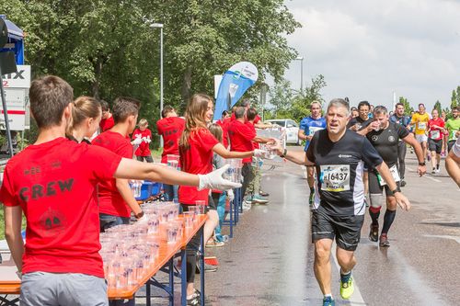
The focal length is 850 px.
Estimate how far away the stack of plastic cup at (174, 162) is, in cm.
1009.4
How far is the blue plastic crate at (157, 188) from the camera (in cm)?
1332.0
